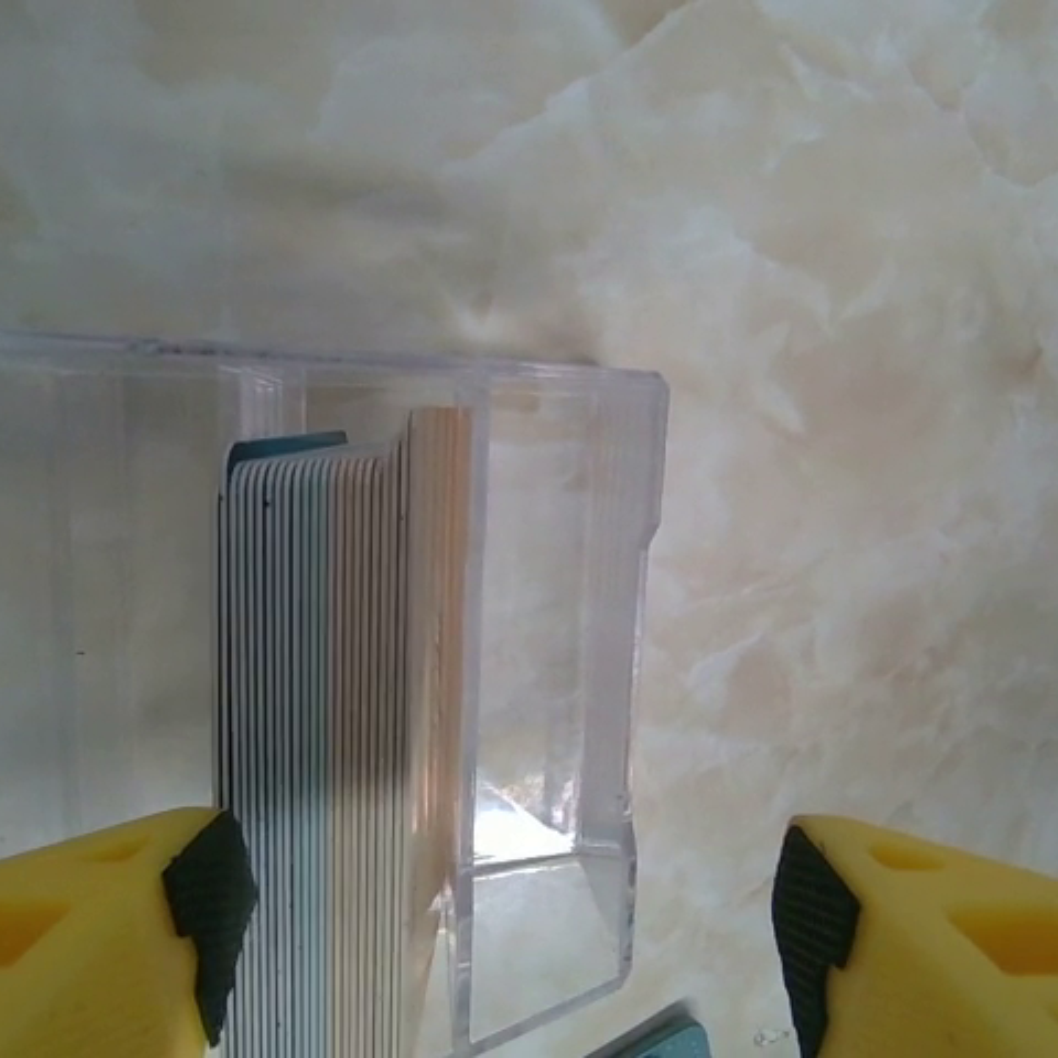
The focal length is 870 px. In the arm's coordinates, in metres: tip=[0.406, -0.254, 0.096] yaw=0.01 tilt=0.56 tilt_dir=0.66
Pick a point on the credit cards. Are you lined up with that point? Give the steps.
Credit cards: at (340, 750)
Spot straight below the gripper: (322, 668)
Offset right in the picture ≈ -0.016 m (measured parallel to the ground, though from here the point appears right of the landing spot)
Offset up in the picture ≈ 0.011 m (measured parallel to the ground, though from here the point appears below the landing spot)
Picture right, in the arm's axes = (cos(yaw), sin(yaw)) = (cos(0.01), sin(0.01)) = (1.000, 0.010)
Picture up, in the arm's axes = (-sin(yaw), cos(yaw)) = (-0.010, 1.000)
Move = offset right × picture right + offset up × picture up = -0.016 × (1.000, 0.010) + 0.011 × (-0.010, 1.000) = (-0.016, 0.011) m
Goal = tip + move = (0.406, -0.254) + (-0.016, 0.011) = (0.390, -0.243) m
Length of the move = √((-0.016)² + 0.011²) = 0.019 m
Lined up (within 0.02 m)? 0.019 < 0.02, so yes
